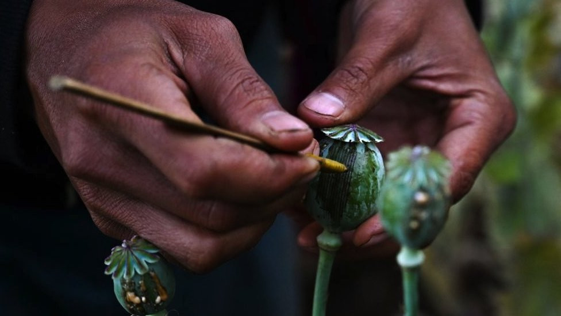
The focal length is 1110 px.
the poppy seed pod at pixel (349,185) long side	1.5 inches
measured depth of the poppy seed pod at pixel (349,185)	14.8 inches
